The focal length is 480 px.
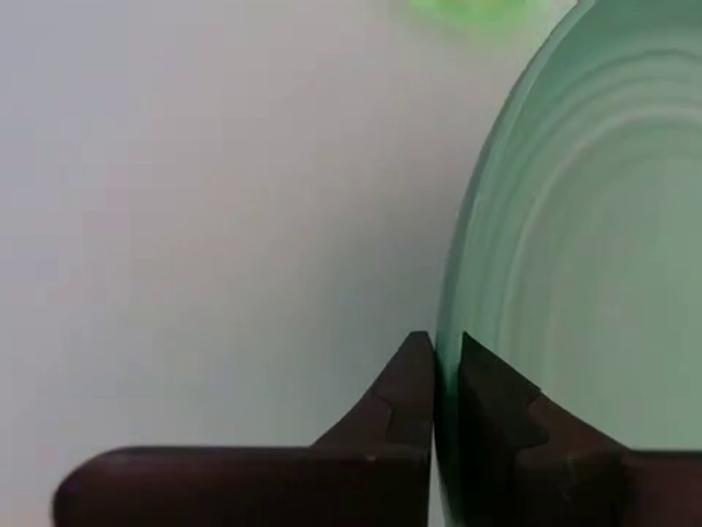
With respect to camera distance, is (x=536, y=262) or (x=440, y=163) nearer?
(x=536, y=262)

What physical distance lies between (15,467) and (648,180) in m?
0.22

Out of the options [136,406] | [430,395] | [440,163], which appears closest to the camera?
[430,395]

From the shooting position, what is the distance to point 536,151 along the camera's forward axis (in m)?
0.12

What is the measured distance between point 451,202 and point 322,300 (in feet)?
0.27

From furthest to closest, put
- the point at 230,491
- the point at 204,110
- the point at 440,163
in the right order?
the point at 440,163 → the point at 204,110 → the point at 230,491

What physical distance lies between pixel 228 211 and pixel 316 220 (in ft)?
0.12

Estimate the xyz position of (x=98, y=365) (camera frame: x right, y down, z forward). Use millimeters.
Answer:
(-90, 36, 176)

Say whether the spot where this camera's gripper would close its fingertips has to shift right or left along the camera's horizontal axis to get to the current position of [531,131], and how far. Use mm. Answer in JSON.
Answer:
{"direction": "right", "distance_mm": 27}

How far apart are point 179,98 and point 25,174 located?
0.201 feet

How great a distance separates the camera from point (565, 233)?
0.13m

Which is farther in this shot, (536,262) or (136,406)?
(136,406)

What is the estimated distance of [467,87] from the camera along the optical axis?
244 millimetres

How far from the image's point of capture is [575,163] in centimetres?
12.4

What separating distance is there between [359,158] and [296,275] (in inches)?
2.43

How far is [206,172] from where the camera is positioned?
0.645 feet

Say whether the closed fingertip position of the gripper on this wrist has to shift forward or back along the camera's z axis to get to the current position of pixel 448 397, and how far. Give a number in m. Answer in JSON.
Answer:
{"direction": "back", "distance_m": 0.023}

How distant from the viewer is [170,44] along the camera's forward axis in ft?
0.65

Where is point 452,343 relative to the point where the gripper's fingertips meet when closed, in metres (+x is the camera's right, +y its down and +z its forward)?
(0.001, -0.004, -0.014)

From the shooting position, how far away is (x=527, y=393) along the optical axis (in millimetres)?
72

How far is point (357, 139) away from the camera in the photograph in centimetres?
22.0

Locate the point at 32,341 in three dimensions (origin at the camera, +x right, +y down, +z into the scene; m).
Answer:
(-0.109, 0.027, 0.171)

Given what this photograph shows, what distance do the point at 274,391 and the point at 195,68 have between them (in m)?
0.14

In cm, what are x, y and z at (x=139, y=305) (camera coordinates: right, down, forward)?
(-7.8, 1.6, 18.3)

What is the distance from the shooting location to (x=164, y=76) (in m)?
0.20

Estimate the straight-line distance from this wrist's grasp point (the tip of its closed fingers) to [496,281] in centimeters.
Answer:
2.7
